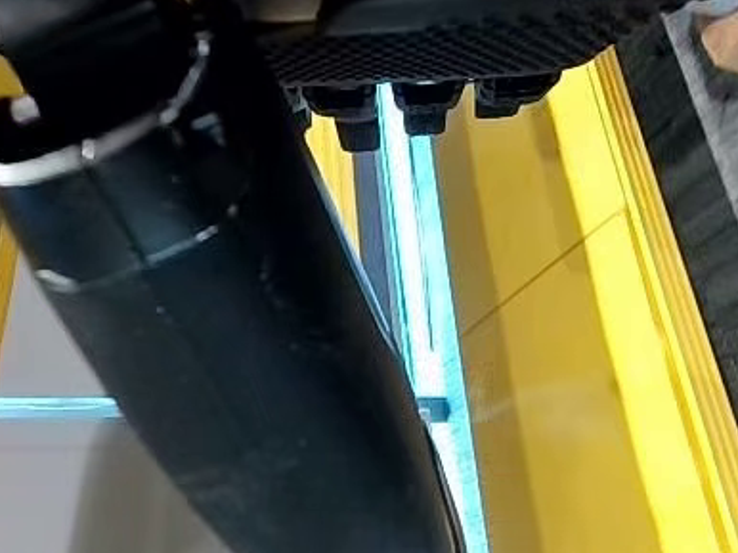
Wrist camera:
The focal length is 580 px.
Operator: Can you tell how far point (350, 374) is from the camera? [millimeters]
Robot: 76 millimetres
Operator: For the log: distance between point (412, 504) and point (350, 374)? [millimeters]
Robot: 27 millimetres
Operator: Please identify which of point (398, 456) and point (230, 270) is nearest the camera.
Robot: point (230, 270)
